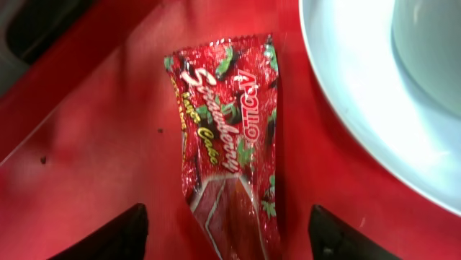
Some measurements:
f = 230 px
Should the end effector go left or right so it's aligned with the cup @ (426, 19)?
right
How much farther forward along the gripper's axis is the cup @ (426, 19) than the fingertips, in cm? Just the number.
4.9
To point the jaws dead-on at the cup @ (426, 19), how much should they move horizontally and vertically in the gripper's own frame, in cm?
right: 9.2, then up: 7.3
